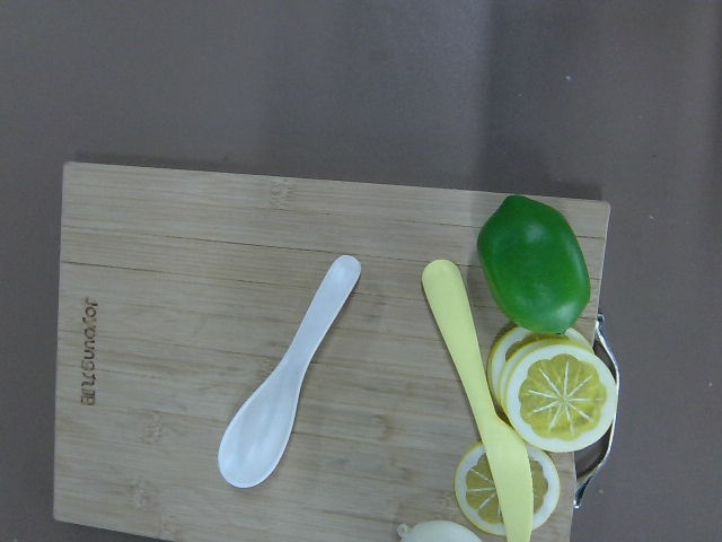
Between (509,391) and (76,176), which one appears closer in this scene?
(509,391)

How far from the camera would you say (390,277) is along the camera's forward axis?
303mm

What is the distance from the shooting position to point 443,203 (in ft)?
0.971

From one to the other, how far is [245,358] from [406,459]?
0.114m

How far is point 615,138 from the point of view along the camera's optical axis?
0.296 m

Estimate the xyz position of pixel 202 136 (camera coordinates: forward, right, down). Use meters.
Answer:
(0.330, -0.101, -0.084)

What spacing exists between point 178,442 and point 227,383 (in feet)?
0.168

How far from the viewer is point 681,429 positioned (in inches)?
11.93

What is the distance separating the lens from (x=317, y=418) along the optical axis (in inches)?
12.43

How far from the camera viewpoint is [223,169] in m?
0.330

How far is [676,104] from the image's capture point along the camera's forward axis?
29.0cm

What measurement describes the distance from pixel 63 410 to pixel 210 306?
12.5 centimetres

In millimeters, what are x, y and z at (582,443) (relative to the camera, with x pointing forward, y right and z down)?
(279, 118, 93)

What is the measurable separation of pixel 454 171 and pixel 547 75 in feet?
0.245

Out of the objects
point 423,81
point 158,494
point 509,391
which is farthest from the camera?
point 158,494

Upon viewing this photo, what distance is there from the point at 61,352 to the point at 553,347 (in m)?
0.303

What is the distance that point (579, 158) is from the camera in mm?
299

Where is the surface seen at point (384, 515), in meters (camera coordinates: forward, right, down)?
(0.314, 0.013, 0.148)

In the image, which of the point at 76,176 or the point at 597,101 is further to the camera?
the point at 76,176

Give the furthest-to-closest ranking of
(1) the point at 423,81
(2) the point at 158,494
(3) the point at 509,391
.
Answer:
(2) the point at 158,494, (1) the point at 423,81, (3) the point at 509,391

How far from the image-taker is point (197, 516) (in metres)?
0.331

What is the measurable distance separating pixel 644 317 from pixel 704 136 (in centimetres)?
10.6

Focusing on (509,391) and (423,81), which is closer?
(509,391)
